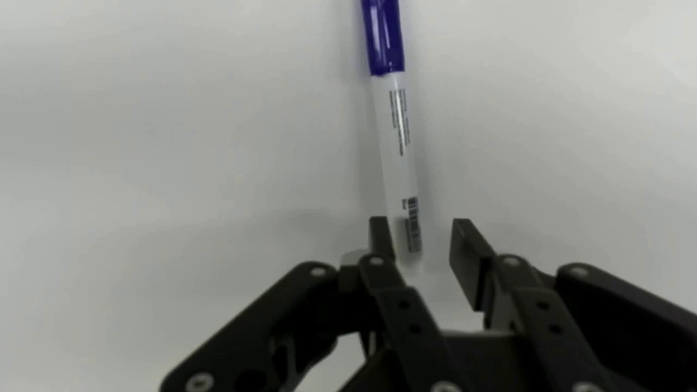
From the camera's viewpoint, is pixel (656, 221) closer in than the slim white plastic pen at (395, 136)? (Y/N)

N

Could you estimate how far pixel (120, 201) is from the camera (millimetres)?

approximately 193 millimetres

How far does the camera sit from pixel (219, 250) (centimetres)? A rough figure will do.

approximately 20 centimetres

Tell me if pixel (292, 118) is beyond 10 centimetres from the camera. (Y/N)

Y

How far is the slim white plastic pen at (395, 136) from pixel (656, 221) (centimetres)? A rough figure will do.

approximately 15 centimetres

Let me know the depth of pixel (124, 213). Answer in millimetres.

approximately 195 millimetres

